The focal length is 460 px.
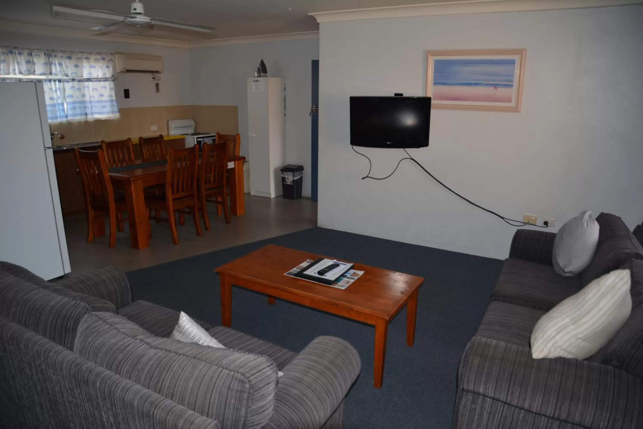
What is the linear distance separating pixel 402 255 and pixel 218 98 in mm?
4376

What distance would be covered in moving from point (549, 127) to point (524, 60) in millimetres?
604

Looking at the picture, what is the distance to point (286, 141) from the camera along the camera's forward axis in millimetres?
6734

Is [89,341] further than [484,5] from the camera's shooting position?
No

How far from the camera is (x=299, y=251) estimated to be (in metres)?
3.36

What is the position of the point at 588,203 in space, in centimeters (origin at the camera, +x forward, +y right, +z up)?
(389, 227, 10)

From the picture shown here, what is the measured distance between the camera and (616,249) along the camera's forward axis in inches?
94.9

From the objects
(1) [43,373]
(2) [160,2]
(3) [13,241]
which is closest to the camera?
(1) [43,373]

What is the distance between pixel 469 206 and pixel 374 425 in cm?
272

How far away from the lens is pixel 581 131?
3801 millimetres

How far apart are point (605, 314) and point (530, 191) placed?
2580mm

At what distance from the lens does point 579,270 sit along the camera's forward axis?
8.91 feet

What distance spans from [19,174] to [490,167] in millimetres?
3858

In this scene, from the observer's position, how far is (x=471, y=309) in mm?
3303

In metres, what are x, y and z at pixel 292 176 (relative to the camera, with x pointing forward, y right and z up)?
(6.47, -0.42, 0.54)

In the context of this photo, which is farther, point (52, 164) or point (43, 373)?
point (52, 164)

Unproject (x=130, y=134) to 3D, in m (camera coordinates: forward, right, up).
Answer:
(6.74, -2.81, 1.18)

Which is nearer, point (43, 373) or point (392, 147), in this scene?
point (43, 373)

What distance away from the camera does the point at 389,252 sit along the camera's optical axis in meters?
4.45

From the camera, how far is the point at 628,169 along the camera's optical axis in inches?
146

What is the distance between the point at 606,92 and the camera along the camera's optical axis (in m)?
3.67

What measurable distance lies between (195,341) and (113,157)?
4.31 m

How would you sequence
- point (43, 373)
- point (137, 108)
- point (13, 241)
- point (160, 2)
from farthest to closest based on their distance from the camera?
1. point (137, 108)
2. point (160, 2)
3. point (13, 241)
4. point (43, 373)
